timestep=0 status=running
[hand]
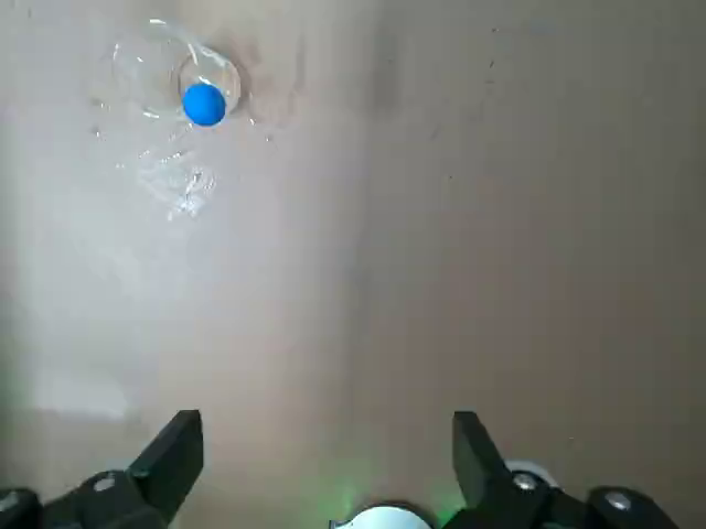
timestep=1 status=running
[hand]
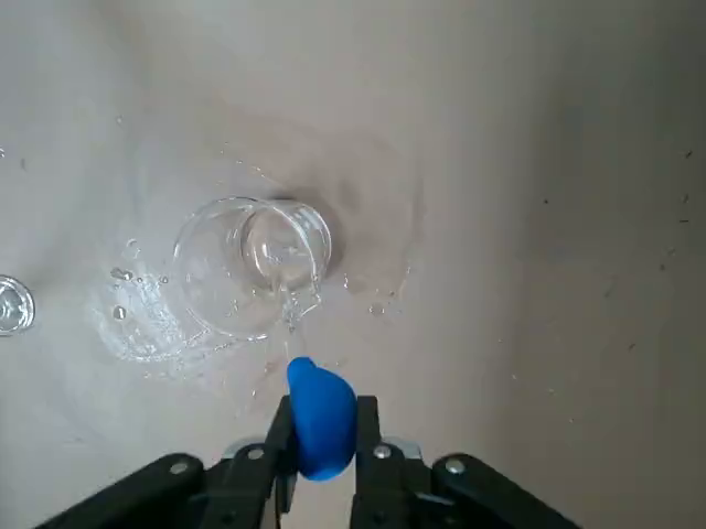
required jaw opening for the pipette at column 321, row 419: 2.0 centimetres
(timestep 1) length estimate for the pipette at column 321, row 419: 3.4 centimetres
